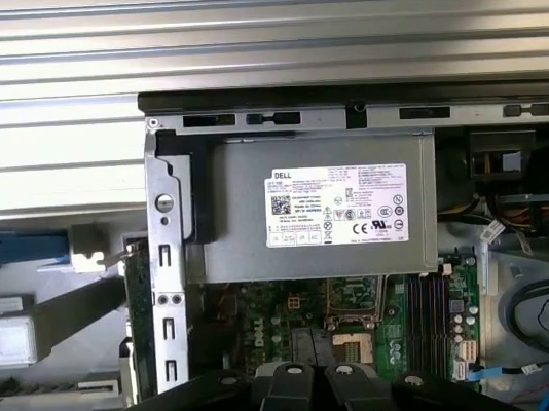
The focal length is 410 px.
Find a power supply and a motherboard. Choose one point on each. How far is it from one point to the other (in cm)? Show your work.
Power supply: pixel (319, 206), depth ≈ 22.3 cm
Motherboard: pixel (286, 308), depth ≈ 36.8 cm
Offset in the image plane ≈ 8.6 cm
Depth offset = 36.8 − 22.3 = 14.5 cm
Distance = √(offset in the image plane² + depth offset²) = √(8.6² + 14.5²) = 16.9 cm
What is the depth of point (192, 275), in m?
0.221
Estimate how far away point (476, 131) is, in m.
0.221
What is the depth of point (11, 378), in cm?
37.4
